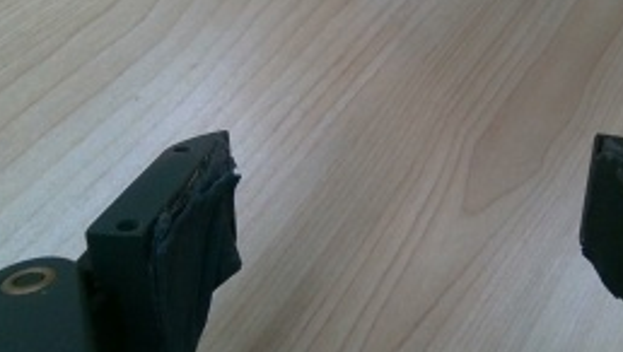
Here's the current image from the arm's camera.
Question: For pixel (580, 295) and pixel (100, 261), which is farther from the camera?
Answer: Pixel (580, 295) sits farther back.

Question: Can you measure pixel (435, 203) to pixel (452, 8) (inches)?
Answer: approx 3.0 inches

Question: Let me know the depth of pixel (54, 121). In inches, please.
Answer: Roughly 6.0 inches from the viewpoint.

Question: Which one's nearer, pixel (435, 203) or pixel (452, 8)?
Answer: Pixel (435, 203) is nearer.

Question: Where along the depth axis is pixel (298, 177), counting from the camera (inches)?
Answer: Looks like 6.2 inches.

